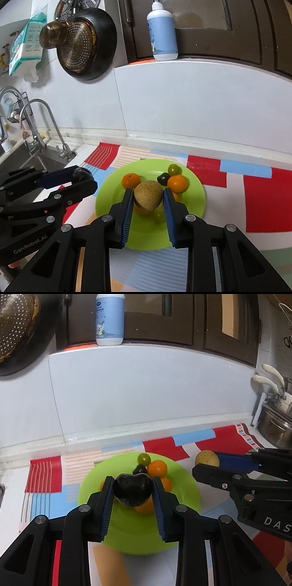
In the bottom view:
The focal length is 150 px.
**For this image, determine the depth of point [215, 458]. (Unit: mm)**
148 millimeters

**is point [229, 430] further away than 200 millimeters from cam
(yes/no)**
Yes

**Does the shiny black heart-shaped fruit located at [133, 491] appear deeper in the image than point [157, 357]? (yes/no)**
No

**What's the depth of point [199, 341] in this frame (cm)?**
35.7 centimeters

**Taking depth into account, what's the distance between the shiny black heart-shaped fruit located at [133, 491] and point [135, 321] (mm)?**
369 millimeters

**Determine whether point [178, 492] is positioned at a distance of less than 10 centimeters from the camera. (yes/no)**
No

